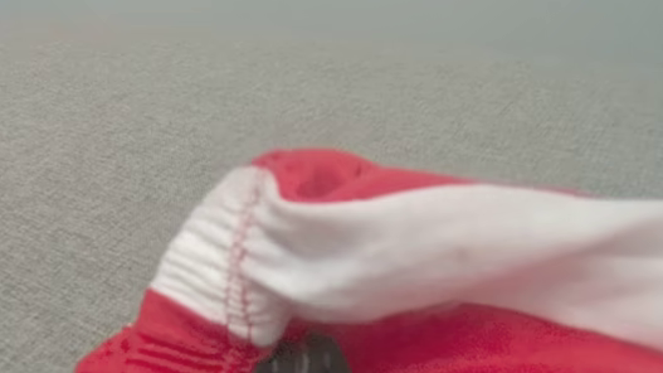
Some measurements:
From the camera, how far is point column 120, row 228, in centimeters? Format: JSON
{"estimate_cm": 17.2}
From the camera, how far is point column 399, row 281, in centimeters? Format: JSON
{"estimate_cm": 10.9}
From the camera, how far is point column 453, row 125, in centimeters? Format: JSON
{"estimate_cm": 20.1}
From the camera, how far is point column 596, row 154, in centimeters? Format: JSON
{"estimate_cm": 17.7}
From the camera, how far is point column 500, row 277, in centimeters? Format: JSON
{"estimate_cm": 11.4}
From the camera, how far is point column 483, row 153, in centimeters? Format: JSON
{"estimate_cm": 18.3}
